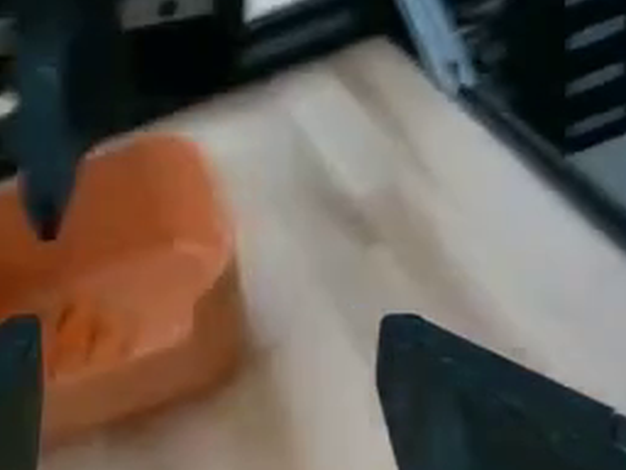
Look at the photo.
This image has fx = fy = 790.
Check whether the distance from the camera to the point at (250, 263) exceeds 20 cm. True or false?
True.

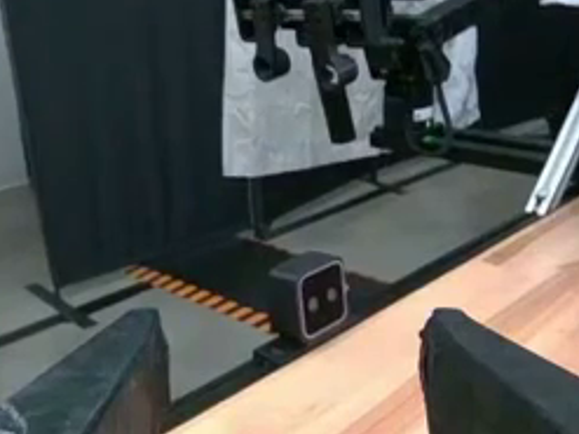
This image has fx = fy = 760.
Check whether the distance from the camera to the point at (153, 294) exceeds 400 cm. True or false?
False.

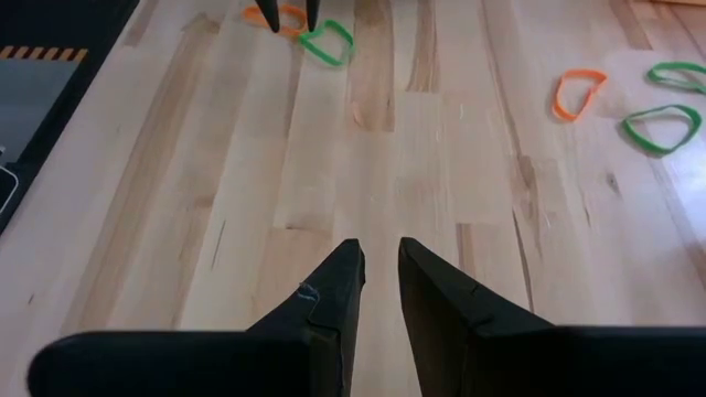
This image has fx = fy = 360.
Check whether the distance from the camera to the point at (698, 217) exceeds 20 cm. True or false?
True.

